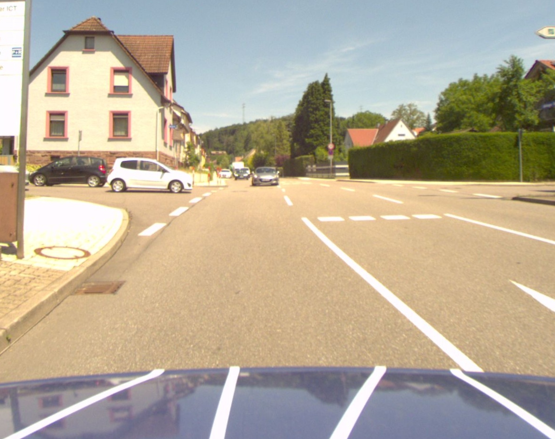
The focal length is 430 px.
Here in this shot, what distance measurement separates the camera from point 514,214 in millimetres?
12189

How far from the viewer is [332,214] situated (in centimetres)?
1277

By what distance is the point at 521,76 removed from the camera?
94.4 ft

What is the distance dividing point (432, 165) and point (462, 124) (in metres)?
48.7

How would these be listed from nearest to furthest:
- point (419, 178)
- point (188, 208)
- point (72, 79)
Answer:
point (188, 208) → point (72, 79) → point (419, 178)

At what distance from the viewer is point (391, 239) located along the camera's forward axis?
28.8 feet

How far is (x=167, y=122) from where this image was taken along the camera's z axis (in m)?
29.5

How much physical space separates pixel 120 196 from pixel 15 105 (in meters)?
12.1

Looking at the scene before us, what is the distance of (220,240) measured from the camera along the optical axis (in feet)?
28.1

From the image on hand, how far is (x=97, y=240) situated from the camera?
25.0 feet

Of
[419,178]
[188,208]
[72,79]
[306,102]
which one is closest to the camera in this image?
[188,208]

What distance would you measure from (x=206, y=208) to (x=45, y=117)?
1796 centimetres

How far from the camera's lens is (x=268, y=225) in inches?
416

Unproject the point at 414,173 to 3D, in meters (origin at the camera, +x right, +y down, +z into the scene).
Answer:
(8.71, -3.09, 29.12)

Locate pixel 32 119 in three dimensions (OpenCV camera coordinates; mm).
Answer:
(-15397, -6131, 24881)

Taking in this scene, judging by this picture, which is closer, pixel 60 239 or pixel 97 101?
pixel 60 239

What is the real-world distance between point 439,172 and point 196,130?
44.1 metres

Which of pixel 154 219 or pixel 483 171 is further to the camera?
pixel 483 171

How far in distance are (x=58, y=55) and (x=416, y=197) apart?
22466 millimetres

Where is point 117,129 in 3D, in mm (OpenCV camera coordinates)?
(-10376, -5685, 26131)

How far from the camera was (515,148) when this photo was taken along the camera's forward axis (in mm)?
26833

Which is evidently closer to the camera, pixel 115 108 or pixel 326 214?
pixel 326 214

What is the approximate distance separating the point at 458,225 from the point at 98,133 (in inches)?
877
